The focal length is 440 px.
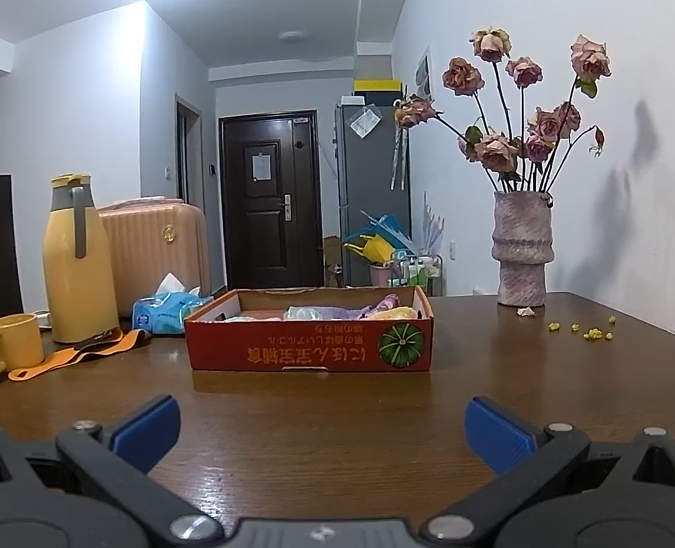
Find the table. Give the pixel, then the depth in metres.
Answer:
[323,418], 0.427 metres

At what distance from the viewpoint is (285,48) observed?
166.82 inches

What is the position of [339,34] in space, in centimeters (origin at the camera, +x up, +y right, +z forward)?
(239.7, 3.5, 391.2)

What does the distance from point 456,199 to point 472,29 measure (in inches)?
34.24

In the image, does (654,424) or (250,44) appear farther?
(250,44)

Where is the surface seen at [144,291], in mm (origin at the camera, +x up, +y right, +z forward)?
(-34, -401, 849)

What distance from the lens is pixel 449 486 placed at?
299 millimetres

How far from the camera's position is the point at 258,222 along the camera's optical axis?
514.6 centimetres

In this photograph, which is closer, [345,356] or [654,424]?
[654,424]

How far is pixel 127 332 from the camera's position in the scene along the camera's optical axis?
2.462 feet

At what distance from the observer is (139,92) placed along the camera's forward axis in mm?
2817

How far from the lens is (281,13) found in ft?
11.044

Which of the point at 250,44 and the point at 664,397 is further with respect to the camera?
the point at 250,44

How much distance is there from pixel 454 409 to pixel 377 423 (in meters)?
0.087

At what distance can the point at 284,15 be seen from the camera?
341.7 cm

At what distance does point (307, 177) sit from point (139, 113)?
249.8 centimetres

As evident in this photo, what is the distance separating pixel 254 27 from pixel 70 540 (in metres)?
4.357

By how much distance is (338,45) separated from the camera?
13.833ft
